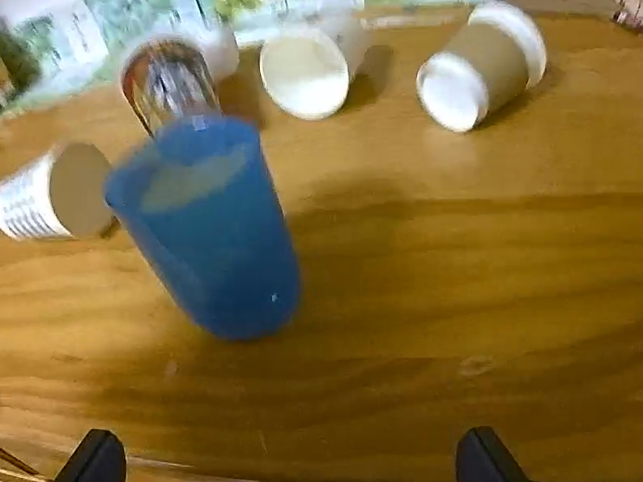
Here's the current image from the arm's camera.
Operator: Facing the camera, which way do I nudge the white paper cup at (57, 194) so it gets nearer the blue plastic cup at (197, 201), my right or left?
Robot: left
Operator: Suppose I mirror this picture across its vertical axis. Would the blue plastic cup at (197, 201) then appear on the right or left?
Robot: right
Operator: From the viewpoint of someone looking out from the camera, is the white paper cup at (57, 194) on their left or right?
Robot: left
